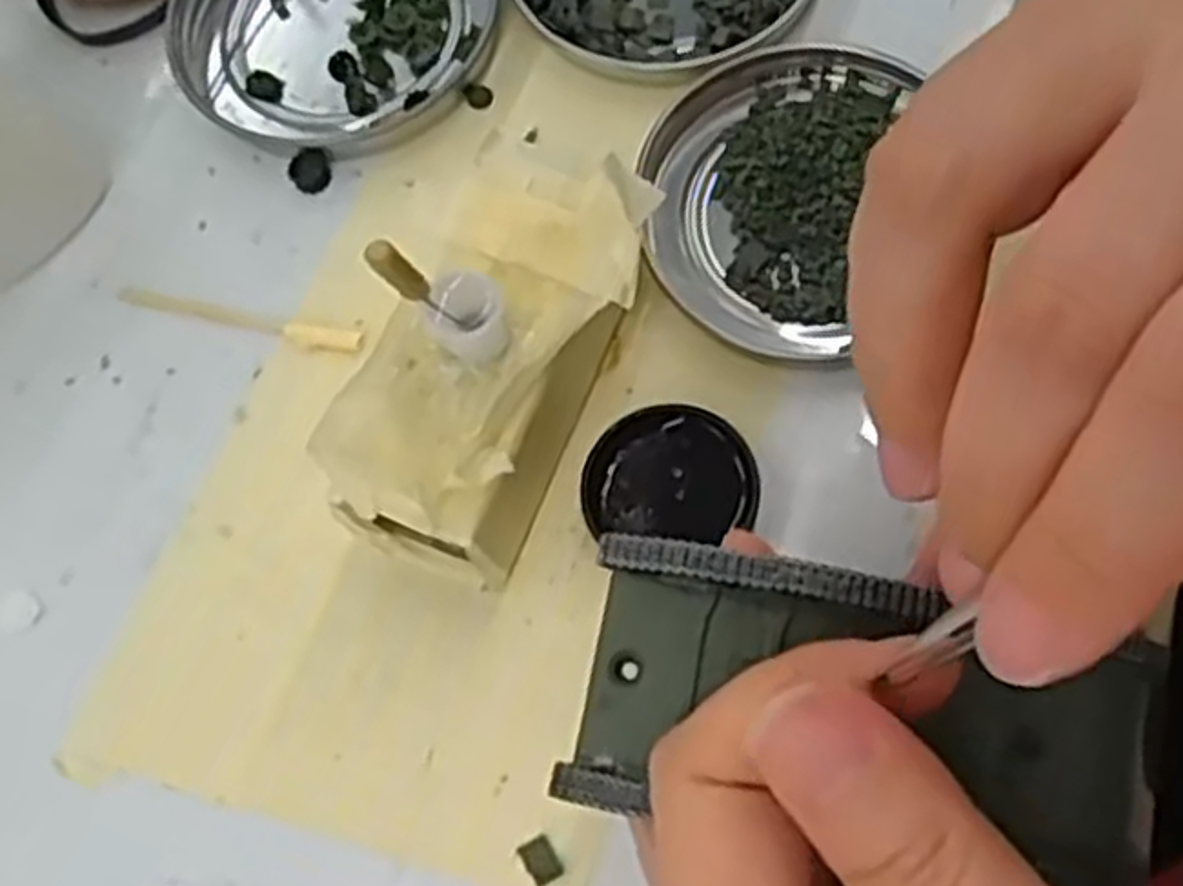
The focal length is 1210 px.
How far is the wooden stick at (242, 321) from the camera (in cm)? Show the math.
Edges: (120, 299), (363, 344)
Physical size ~ 5.5 cm
Size in the image = sqrt((363 - 120)**2 + (344 - 299)**2) = 247 px
Depth = focal length * physical size / size in the image = 1210 * 5.5 / 247 = 26.9 cm
